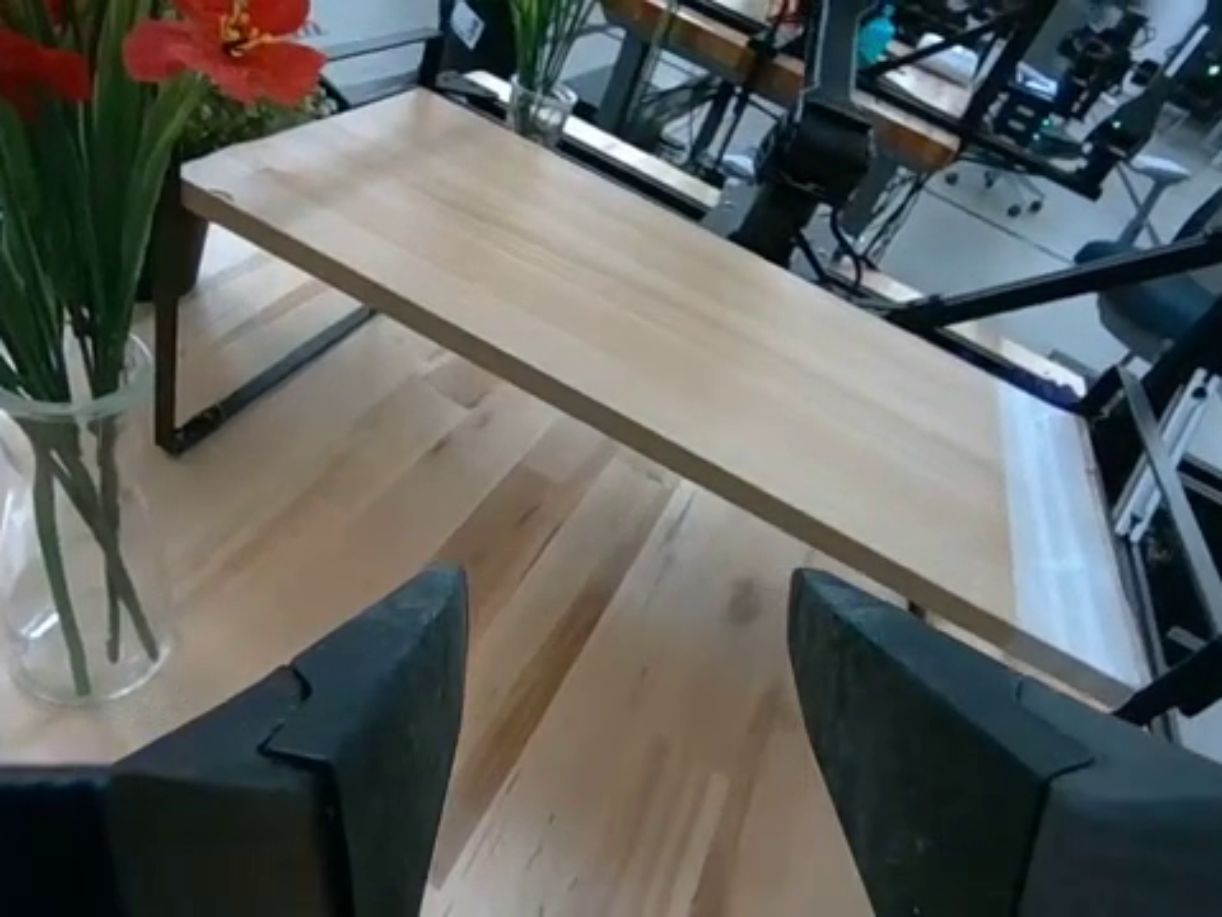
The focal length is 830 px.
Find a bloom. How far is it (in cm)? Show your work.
Location: (250, 59)
Endpoints: (126, 52), (319, 52)
Apparent size = 319 - 126 = 193 px
Actual size ≈ 3.6 cm
Distance = focal length · actual size / apparent size = 830 · 3.6 / 193 = 15.5 cm
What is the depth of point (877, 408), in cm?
36.6
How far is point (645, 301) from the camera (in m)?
0.368
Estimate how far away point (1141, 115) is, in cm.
158.1
